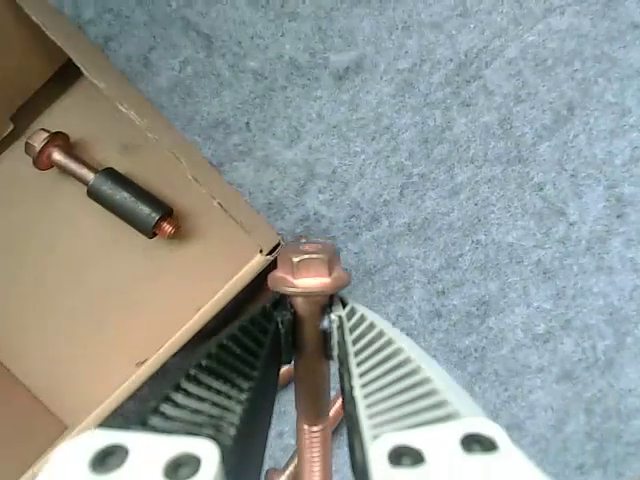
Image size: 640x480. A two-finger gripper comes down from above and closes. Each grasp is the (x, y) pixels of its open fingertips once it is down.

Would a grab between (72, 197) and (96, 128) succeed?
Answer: Yes

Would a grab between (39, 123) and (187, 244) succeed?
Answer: Yes

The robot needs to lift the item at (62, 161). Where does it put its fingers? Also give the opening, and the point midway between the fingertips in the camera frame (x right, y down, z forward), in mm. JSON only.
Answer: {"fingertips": [[91, 219], [136, 149]], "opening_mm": 40, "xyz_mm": [-97, -26, 213]}

